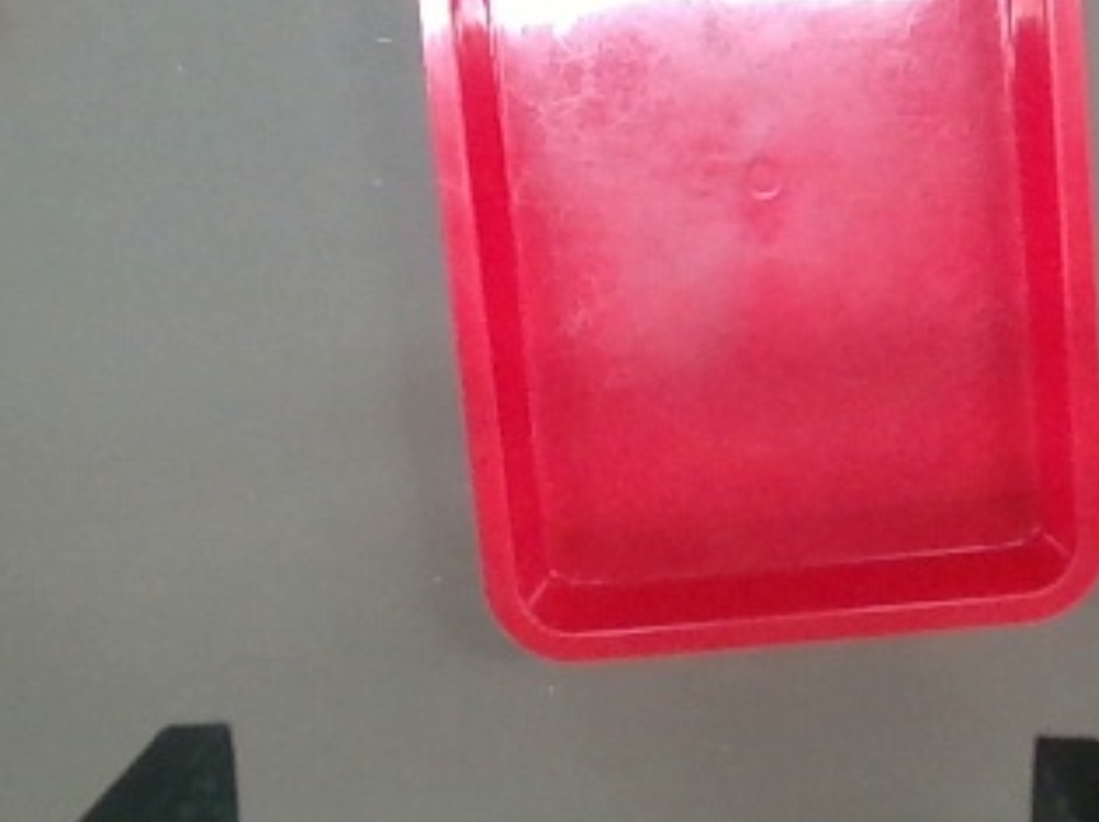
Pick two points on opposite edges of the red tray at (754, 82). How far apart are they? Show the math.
Physical size ~ 26.2 cm
Edges: (452, 268), (1090, 211)
Apparent size = sqrt((1090 - 452)**2 + (268 - 211)**2) = 641 px
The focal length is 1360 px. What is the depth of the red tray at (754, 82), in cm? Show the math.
Depth = focal length * physical size / apparent size = 1360 * 26.2 / 641 = 55.6 cm
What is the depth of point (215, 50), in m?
0.57
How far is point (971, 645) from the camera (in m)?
0.60
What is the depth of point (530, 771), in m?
0.61
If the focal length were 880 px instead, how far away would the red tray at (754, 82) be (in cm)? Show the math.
Depth = focal length * physical size / apparent size = 880 * 26.2 / 641 = 36.0 cm
